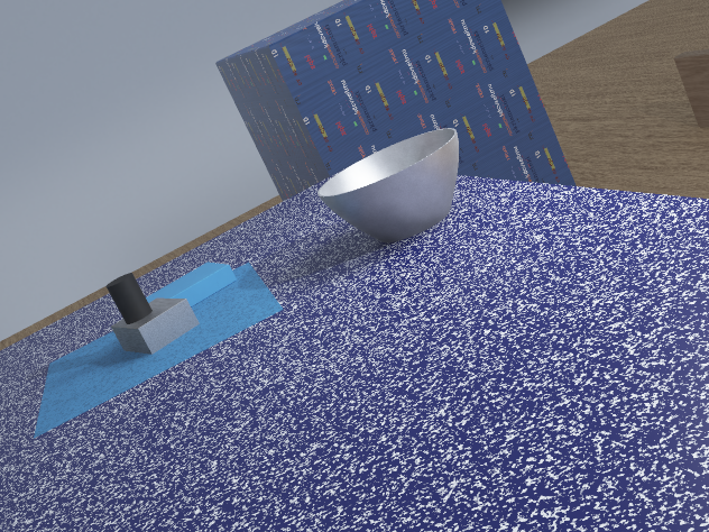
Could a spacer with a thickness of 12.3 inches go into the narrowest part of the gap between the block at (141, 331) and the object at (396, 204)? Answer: No
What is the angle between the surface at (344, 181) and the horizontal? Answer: Approximately 74 deg
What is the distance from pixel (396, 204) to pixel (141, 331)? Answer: Approximately 11.0 inches
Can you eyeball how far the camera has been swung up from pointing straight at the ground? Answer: Approximately 75 deg
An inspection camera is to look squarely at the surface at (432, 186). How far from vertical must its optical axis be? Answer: Approximately 63 deg
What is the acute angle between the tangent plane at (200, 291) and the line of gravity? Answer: Approximately 0 deg
